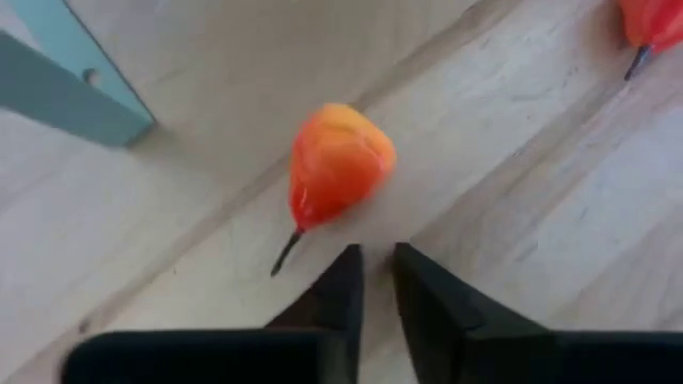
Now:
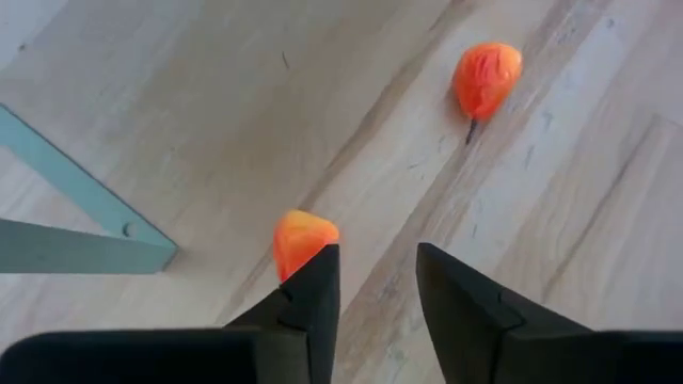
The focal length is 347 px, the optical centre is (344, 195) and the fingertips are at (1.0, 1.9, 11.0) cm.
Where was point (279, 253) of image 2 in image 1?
[300, 163]
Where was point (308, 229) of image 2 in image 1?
[358, 136]
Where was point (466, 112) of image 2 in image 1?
[631, 36]
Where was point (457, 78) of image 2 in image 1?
out of view
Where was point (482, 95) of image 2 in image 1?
[666, 16]
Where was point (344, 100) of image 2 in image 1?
out of view
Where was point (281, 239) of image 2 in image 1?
[308, 141]
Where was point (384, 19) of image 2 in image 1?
out of view
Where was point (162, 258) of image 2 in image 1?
[131, 130]
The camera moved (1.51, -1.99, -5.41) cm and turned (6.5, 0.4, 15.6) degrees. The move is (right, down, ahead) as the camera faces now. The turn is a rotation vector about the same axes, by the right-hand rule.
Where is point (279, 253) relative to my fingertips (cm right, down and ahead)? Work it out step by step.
Same point in image 1: (300, 163)
Lens distortion: small
Corrected for the turn = (300, 163) rotated by (-6.5, -0.4, -15.6) degrees = (296, 215)
Disparity in y = 215 - 253 = -38 px
Pixels from centre = 215 - 195 = 20 px
Depth = (focal length · move down - pixels from centre · move ahead) / disparity = (347 · (-1.99) - 20 · (-5.41)) / (-38) = (-690.53 - (-108.2)) / (-38) = -582.33 / (-38) = 15.3 cm
Right of the camera = (x - centre x) · depth / focal length = (279 - 344) · 15.3 / 347 = -2.9 cm
Down from the camera = (y - centre y) · depth / focal length = (253 - 195) · 15.3 / 347 = 2.6 cm
From the fingertips = (right, down, depth) - fingertips = (-2.9, 2.6, 15.3) - (1.0, 1.9, 11.0) = (-3.9, 0.7, 4.3) cm
Between the fingers? no
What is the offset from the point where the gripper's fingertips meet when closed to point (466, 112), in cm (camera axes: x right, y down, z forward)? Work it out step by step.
Same point in image 1: (631, 36)
Lens distortion: small
Corrected for the turn = (631, 36) rotated by (-6.5, -0.4, -15.6) degrees = (567, 16)
Disparity in x = 567 - 466 = 101 px
Pixels from centre = 567 - 344 = 223 px
Depth = (focal length · move right - pixels from centre · move ahead) / disparity = (347 · 1.51 - 223 · (-5.41)) / 101 = (523.97 - (-1206.43)) / 101 = 1730.4 / 101 = 17.1 cm
Right of the camera = (x - centre x) · depth / focal length = (466 - 344) · 17.1 / 347 = 6.0 cm
Down from the camera = (y - centre y) · depth / focal length = (112 - 195) · 17.1 / 347 = -4.1 cm
From the fingertips = (right, down, depth) - fingertips = (6.0, -4.1, 17.1) - (1.0, 1.9, 11.0) = (5.0, -6.0, 6.1) cm
Between the fingers? no
